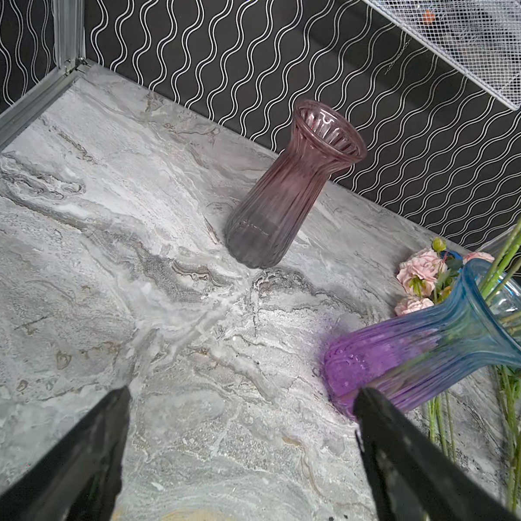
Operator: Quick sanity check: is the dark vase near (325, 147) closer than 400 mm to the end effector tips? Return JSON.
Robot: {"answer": true}
